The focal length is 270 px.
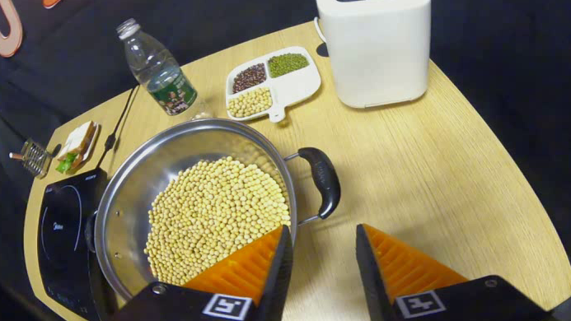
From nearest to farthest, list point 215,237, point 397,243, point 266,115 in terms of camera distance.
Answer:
point 397,243, point 215,237, point 266,115

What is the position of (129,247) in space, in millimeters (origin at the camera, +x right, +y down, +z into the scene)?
(-200, 135, 279)

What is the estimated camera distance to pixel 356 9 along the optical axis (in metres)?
0.189

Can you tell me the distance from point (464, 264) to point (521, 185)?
4.31 inches

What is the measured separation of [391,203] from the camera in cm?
23.7

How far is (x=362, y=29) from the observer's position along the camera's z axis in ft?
0.667

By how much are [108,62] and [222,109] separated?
45.2 centimetres

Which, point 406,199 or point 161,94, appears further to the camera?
point 161,94

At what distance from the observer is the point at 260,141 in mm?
241

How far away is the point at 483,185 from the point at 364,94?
0.174 metres

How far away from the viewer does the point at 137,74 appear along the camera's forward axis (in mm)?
282

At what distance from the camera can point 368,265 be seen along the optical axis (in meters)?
0.108

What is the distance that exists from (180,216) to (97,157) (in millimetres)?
307

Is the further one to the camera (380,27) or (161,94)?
(161,94)

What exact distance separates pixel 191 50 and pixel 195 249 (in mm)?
531

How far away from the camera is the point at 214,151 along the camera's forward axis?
0.315 meters

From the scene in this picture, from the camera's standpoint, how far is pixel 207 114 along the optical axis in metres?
0.387

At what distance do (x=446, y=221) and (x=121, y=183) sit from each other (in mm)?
369

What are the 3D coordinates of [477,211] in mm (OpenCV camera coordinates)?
(176, 64, 198)

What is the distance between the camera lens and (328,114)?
0.325m

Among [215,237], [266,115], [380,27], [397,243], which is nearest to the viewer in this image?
[397,243]

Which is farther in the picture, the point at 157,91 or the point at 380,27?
the point at 157,91

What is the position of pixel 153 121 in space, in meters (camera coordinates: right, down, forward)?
(-0.253, -0.073, 0.454)
